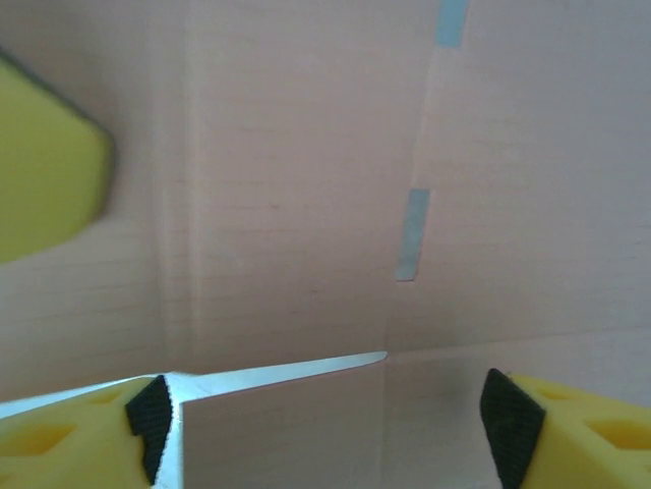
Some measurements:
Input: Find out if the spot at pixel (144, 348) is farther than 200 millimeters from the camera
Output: no
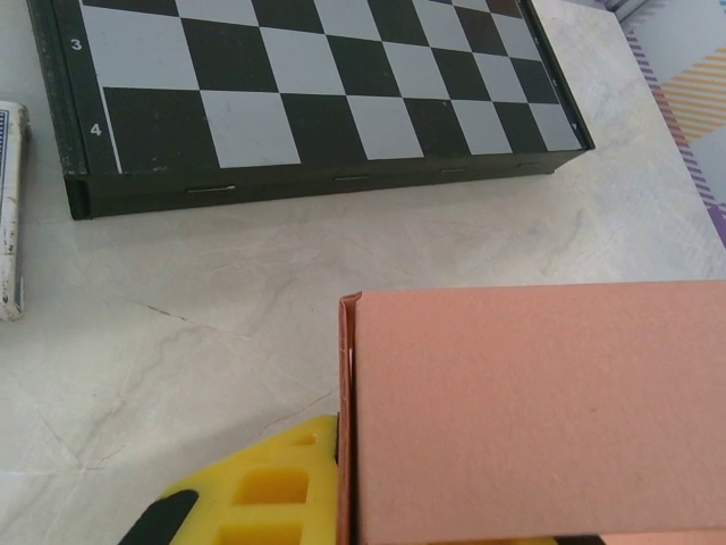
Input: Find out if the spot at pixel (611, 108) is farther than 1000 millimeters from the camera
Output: no
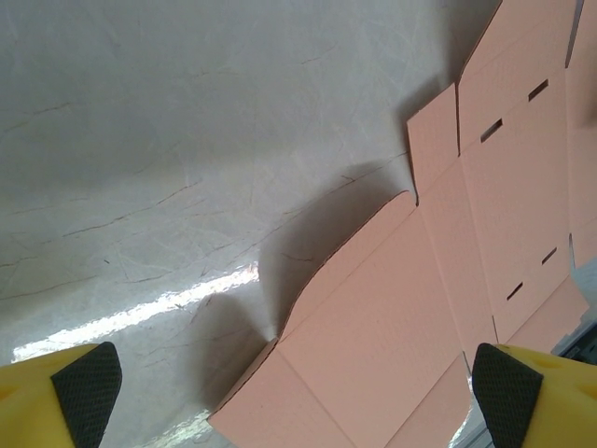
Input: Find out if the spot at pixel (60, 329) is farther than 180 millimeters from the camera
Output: no
